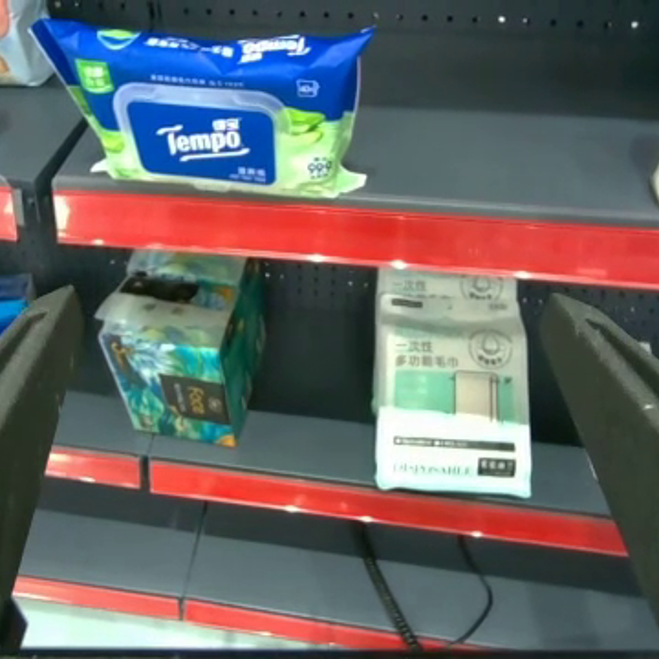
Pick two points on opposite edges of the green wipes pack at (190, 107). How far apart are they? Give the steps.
Actual span ≈ 17.5 cm
Endpoints: (76, 104), (355, 113)
Span in the image = √((355 − 76)² + (113 − 104)²) = 279 px
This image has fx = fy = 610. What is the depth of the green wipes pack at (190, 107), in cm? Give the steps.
Distance from the camera = focal length × actual span / span in the image = 610 × 17.5 / 279 = 38.3 cm
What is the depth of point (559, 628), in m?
0.892
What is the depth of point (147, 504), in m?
1.008
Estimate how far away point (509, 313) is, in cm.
70.4
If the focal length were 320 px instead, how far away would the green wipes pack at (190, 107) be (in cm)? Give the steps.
Distance from the camera = focal length × actual span / span in the image = 320 × 17.5 / 279 = 20.1 cm
